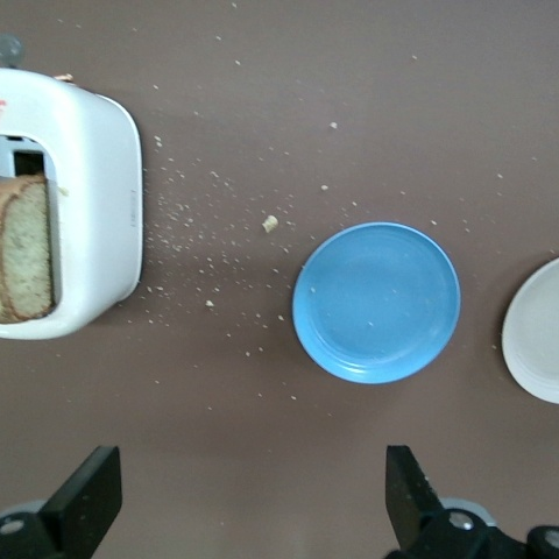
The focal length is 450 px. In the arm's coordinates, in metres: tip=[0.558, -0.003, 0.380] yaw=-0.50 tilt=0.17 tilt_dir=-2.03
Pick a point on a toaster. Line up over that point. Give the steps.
Toaster: at (12, 121)
Spot straight below the gripper: (271, 252)
Error right in the picture ≈ -0.195 m
Error up in the picture ≈ 0.138 m
Picture right, in the arm's axes = (cos(yaw), sin(yaw)) = (cos(-0.50), sin(-0.50)) = (0.878, -0.479)
Picture up, in the arm's axes = (-sin(yaw), cos(yaw)) = (0.479, 0.878)
Move = error right × picture right + error up × picture up = -0.195 × (0.878, -0.479) + 0.138 × (0.479, 0.878) = (-0.105, 0.215) m
New position = tip + move = (0.558, -0.003) + (-0.105, 0.215) = (0.453, 0.212) m
Length of the move = √((-0.105)² + 0.215²) = 0.239 m
Already lined up (within 0.02 m)? 0.239 ≥ 0.02, so no
